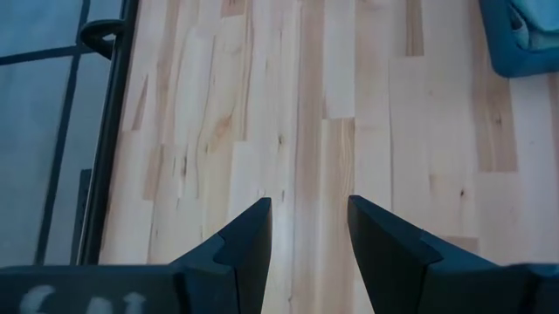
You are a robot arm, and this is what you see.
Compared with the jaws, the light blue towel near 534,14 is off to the right.
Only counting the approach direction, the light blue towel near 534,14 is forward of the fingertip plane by 8.6 inches.
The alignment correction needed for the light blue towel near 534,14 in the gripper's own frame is 9.5 inches to the right and 3.8 inches up.
